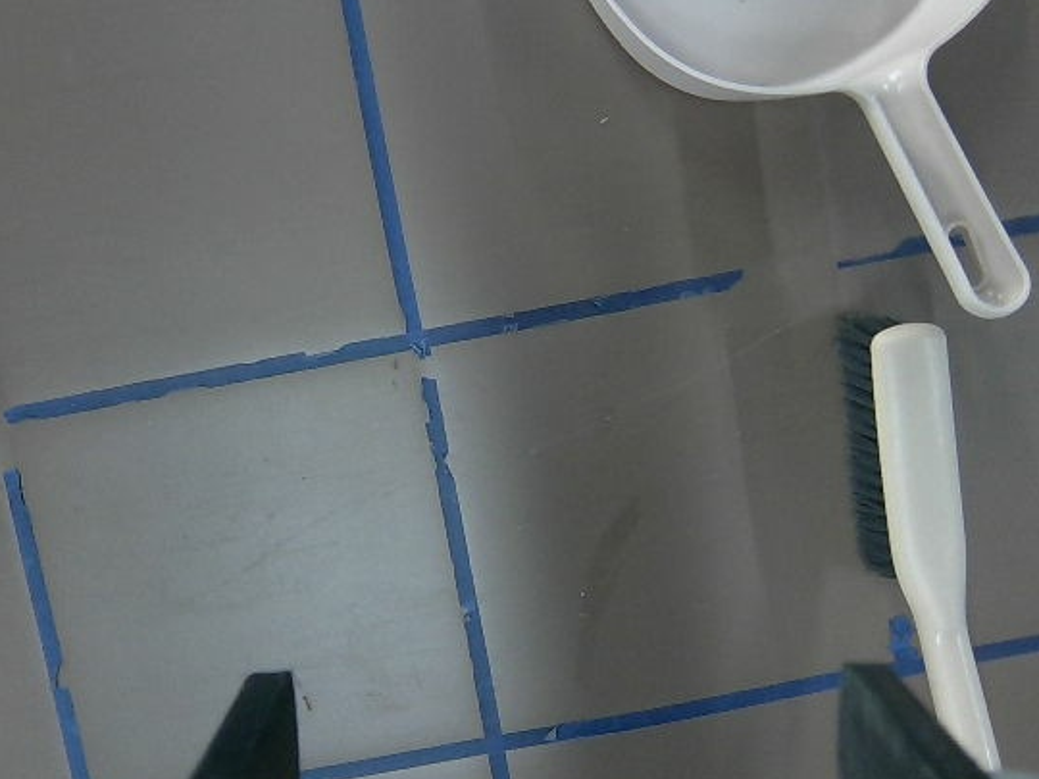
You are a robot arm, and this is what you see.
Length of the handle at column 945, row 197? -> 4.9 inches.
